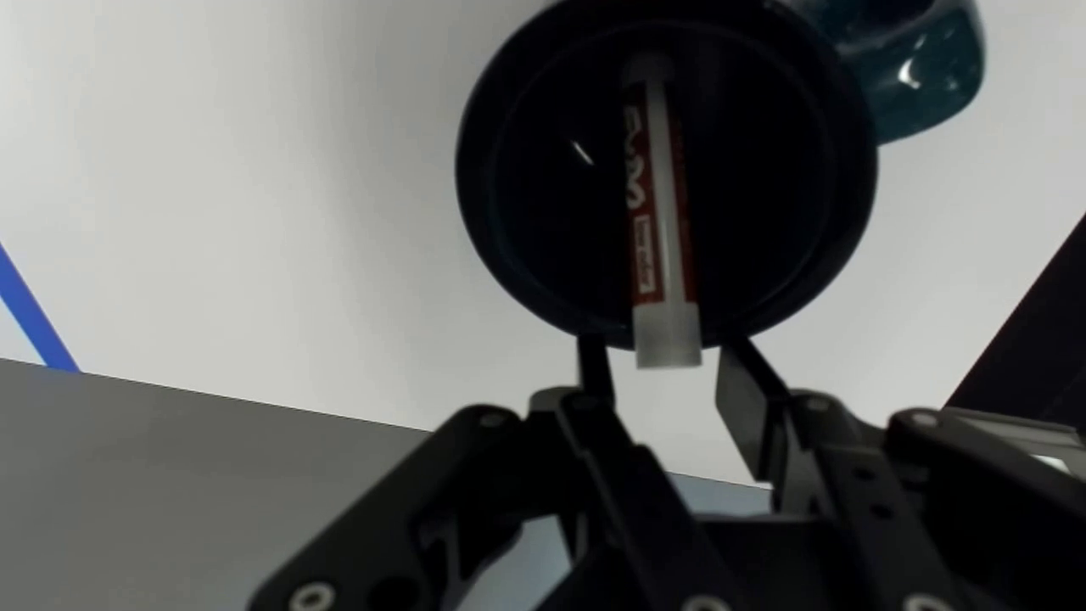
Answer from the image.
> How wide does the red marker at 664,194 measure, in cm? Reply in plain English.
For the red marker at 664,194, the width is 1.6 centimetres.
> What would the red marker at 664,194 measure tip to tip, in cm? Reply in plain English.
The estimate for the length of the red marker at 664,194 is 8.9 centimetres.
